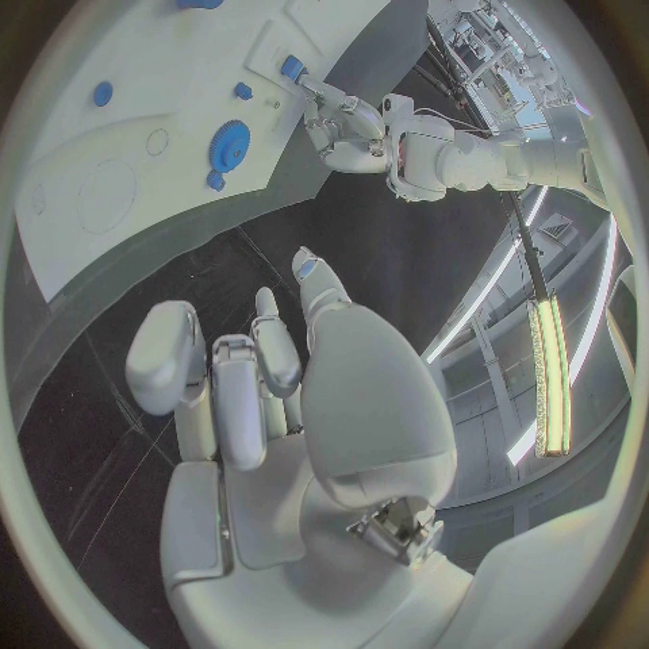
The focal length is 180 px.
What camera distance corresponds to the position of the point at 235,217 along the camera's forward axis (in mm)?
337

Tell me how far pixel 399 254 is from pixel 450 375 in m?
2.471

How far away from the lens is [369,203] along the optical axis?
0.846 meters

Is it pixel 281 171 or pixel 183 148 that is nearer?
pixel 183 148

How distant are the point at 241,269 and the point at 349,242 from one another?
0.564 meters

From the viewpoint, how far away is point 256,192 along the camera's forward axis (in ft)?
1.102

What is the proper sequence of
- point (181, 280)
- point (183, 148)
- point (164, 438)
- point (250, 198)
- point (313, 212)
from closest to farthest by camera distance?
point (183, 148), point (250, 198), point (164, 438), point (181, 280), point (313, 212)

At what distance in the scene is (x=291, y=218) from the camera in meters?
0.879

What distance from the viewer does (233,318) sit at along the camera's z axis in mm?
761

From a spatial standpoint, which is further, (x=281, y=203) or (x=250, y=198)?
(x=281, y=203)

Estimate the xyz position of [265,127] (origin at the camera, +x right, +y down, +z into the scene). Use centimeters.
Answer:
(-7.9, -23.9, 20.8)

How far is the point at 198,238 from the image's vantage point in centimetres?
27.1

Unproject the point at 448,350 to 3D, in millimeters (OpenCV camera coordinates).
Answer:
(2039, 334, 2421)

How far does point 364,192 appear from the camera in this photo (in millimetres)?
825

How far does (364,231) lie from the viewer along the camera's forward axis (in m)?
0.904

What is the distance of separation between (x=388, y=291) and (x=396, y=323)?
181 mm

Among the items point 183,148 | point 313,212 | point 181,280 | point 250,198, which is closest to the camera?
point 183,148

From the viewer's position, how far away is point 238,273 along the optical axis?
79.9 centimetres

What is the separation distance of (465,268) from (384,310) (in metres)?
0.621

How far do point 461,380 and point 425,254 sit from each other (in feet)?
7.719

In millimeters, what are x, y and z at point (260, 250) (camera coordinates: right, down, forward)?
(-301, -308, 896)

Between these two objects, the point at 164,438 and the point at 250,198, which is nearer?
the point at 250,198

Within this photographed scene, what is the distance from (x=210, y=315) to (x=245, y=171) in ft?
1.977
